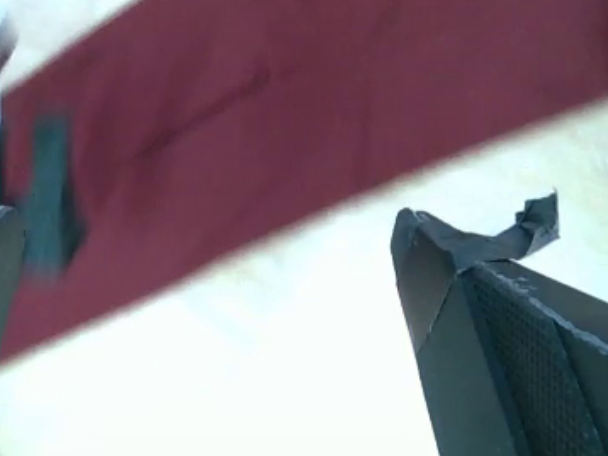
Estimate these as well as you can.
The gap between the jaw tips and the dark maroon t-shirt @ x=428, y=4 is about 14.2 inches.
